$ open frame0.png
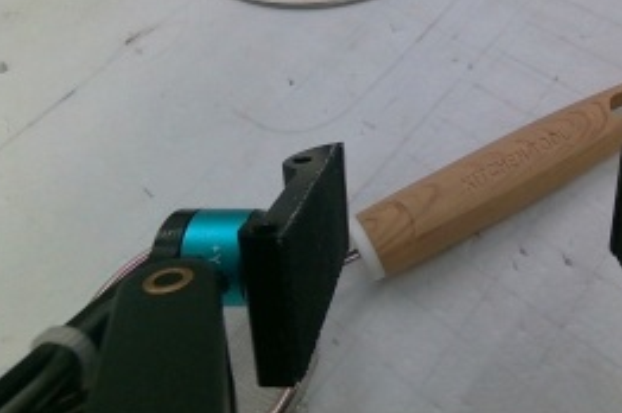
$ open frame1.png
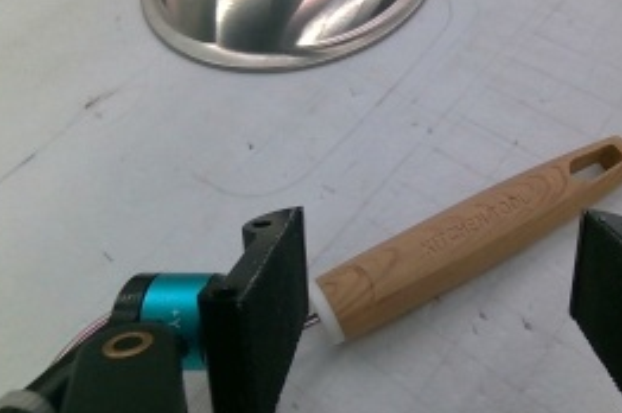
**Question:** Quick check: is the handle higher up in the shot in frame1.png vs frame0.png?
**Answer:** no

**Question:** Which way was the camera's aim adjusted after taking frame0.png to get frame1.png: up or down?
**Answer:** up

